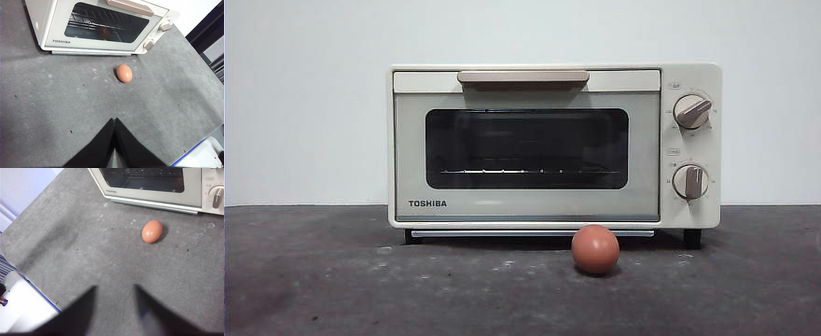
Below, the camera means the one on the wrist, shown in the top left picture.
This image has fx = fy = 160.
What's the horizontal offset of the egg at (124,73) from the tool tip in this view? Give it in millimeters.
It comes to 28 millimeters right.

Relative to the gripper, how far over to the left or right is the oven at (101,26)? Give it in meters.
Should be 0.032 meters left.

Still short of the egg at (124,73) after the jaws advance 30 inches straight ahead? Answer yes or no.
No.

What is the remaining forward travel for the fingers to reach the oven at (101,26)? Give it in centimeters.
Looks like 29.8 centimeters.

